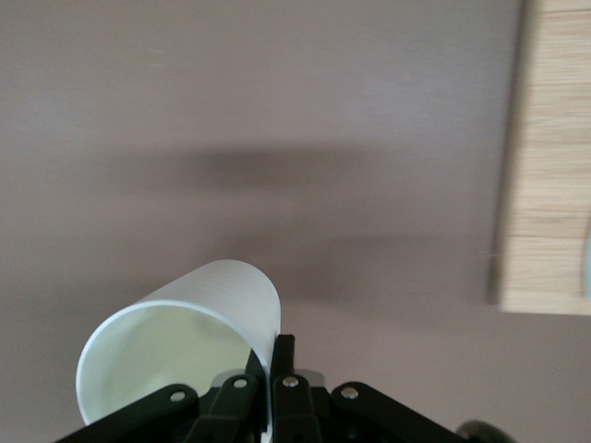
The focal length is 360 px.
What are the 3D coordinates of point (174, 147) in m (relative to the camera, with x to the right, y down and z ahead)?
(-0.088, -0.054, 0.255)

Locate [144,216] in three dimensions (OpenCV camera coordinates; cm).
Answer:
(-11.6, -0.5, 27.0)

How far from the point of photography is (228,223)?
0.864 ft

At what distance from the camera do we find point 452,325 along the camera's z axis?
26.2 cm

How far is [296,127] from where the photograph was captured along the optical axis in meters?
0.242

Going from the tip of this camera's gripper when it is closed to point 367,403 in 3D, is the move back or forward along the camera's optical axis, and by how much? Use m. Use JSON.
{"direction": "back", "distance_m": 0.060}

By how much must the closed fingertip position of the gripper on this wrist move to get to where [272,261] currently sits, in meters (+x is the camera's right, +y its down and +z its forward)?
(-0.008, -0.031, 0.102)

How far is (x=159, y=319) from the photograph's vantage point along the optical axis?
0.176 metres

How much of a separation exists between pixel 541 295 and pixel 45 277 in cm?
37.6

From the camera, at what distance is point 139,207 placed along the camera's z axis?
268 mm

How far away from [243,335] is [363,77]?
17.9 cm

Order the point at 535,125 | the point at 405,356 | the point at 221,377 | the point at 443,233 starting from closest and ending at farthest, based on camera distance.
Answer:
the point at 221,377 < the point at 535,125 < the point at 443,233 < the point at 405,356

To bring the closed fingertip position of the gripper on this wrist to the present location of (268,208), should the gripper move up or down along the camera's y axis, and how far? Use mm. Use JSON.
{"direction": "up", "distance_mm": 70}

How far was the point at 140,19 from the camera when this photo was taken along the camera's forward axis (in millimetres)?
237

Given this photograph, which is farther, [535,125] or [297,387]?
[535,125]

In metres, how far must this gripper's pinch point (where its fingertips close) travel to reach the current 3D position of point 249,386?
0.050

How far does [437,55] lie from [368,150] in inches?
2.79

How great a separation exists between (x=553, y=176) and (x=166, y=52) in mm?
262

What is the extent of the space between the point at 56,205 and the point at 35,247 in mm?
44

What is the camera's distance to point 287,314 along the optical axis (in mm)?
275

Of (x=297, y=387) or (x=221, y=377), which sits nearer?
(x=297, y=387)

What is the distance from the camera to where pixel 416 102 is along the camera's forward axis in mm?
229

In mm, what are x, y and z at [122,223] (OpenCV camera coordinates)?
(-135, 1, 273)

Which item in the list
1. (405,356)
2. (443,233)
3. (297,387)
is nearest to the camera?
(297,387)

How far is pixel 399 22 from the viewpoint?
220 mm

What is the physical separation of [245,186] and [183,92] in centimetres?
7.7
